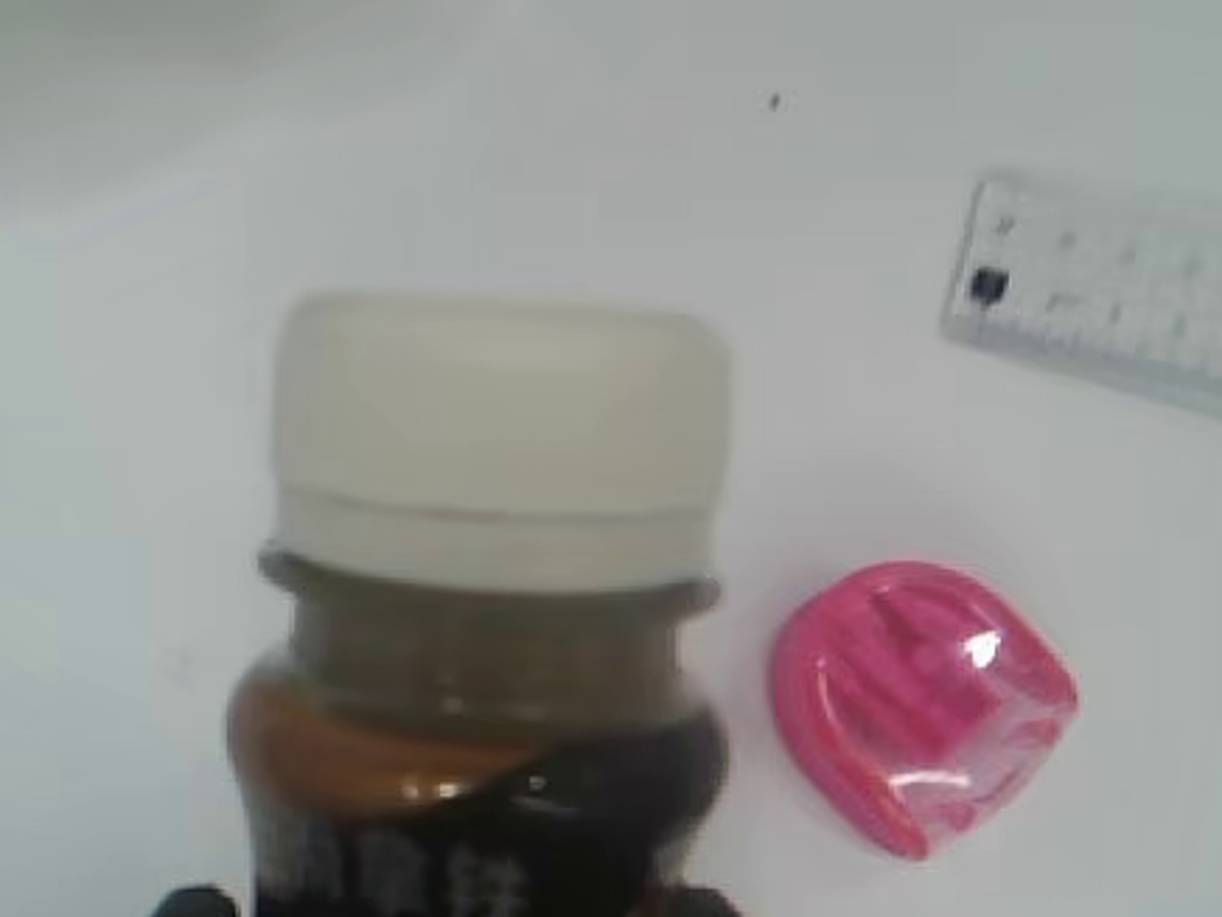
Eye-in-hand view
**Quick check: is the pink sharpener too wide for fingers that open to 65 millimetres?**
no

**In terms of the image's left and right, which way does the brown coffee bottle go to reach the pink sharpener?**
right

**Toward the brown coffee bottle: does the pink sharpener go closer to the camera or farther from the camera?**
closer

